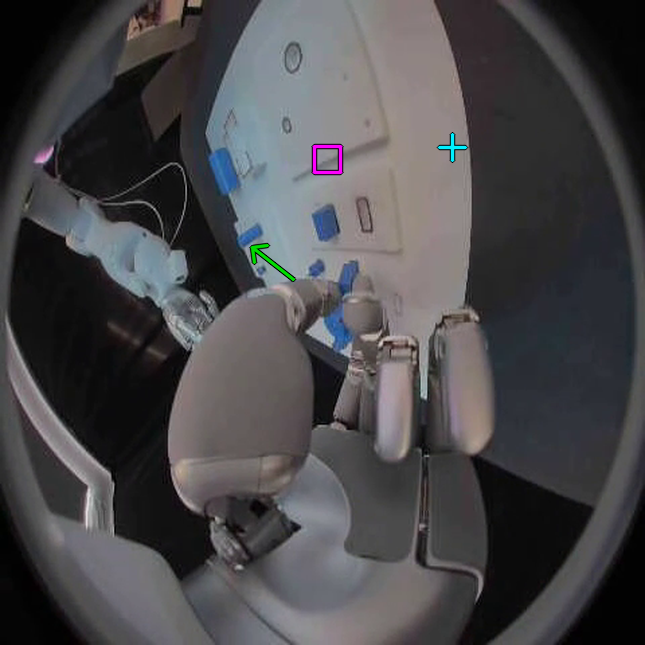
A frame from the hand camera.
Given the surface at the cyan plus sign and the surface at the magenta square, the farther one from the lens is the surface at the magenta square.
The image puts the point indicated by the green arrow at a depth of 33.0 cm.
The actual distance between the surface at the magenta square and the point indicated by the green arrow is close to 25.1 cm.
